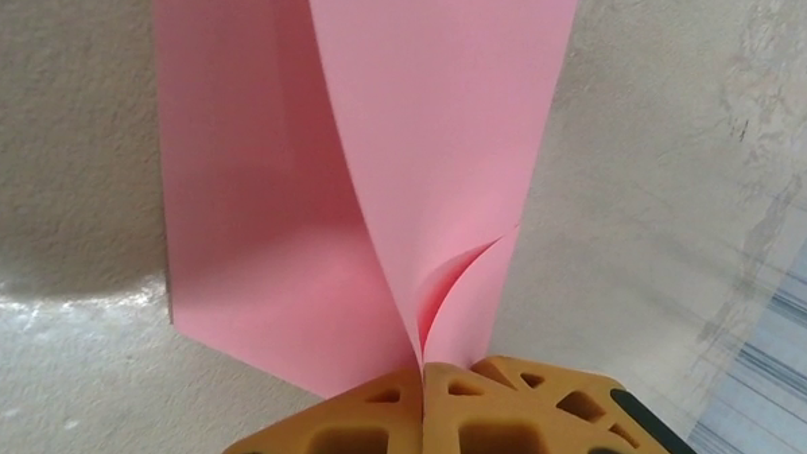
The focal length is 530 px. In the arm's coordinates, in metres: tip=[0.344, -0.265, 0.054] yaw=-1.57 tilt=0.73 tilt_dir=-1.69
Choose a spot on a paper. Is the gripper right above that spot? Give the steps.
Paper: pixel (318, 268)
Going straight down, the gripper lands at: (334, 308)
Gap right in the image ≈ -0.002 m
Gap up in the image ≈ 0.012 m
Image right, in the arm's axes = (cos(yaw), sin(yaw)) = (cos(-1.57), sin(-1.57)) = (0.001, -1.000)
Image up, in the arm's axes = (-sin(yaw), cos(yaw)) = (1.000, 0.001)
Move = gap right * image right + gap up * image up = -0.002 * (0.001, -1.000) + 0.012 * (1.000, 0.001) = (0.012, 0.002) m
Goal = tip + move = (0.344, -0.265) + (0.012, 0.002) = (0.356, -0.263) m
Length of the move = sqrt(0.012^2 + 0.002^2) = 0.012 m
Lined up (within 0.02 m)? 0.012 < 0.02, so yes
